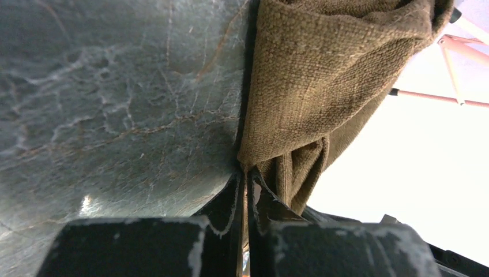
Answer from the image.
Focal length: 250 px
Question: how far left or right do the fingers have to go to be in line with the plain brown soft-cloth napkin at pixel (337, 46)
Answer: 28 millimeters right.

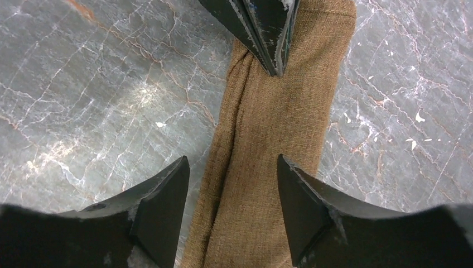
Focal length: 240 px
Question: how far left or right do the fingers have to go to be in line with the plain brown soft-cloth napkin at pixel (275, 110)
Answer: 31 millimeters right.

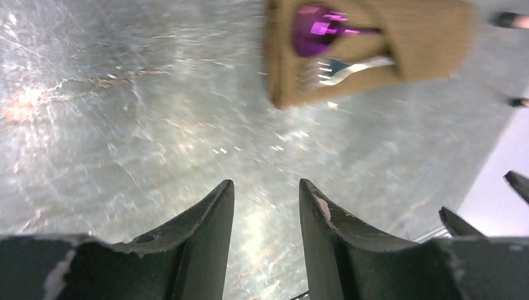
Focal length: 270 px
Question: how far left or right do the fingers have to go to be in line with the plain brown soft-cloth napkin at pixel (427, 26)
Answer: 158 millimeters right.

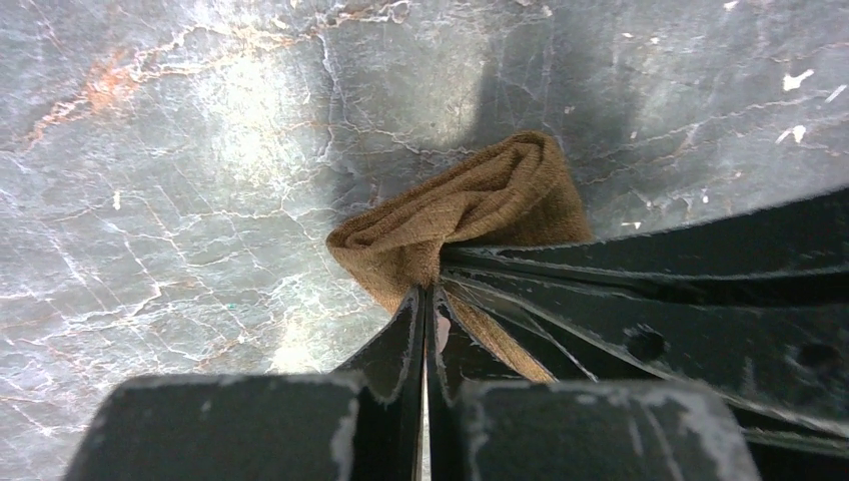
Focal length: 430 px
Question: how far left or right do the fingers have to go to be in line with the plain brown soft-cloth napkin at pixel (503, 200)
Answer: 25 millimeters right.

